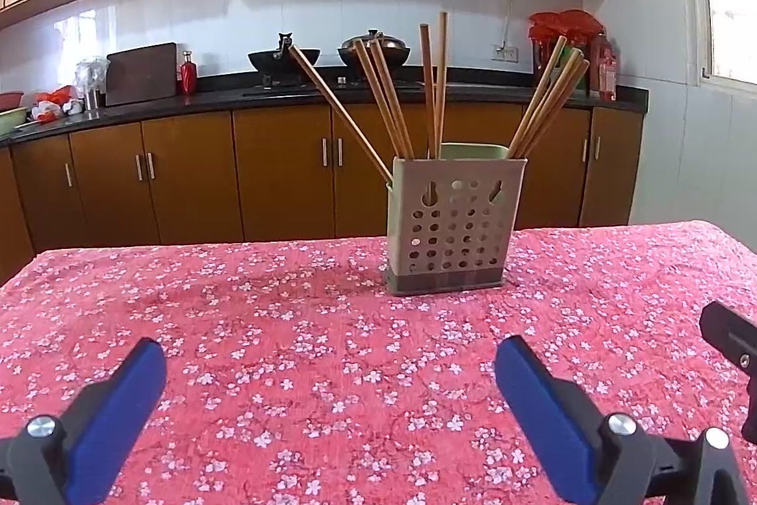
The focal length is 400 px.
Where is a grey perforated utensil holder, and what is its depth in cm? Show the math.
Location: (448, 243)
Endpoints: (453, 290), (458, 143)
Apparent size = √((458 - 453)² + (290 - 143)²) = 147 px
Real size ≈ 15.8 cm
Distance = focal length × real size / apparent size = 400 × 15.8 / 147 = 43.0 cm
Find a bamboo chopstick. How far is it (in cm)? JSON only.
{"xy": [408, 146], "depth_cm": 34.4}
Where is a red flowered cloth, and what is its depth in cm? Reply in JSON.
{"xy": [333, 472], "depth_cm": 21.7}
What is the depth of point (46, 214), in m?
1.575
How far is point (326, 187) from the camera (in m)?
1.602
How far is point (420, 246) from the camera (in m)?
0.392
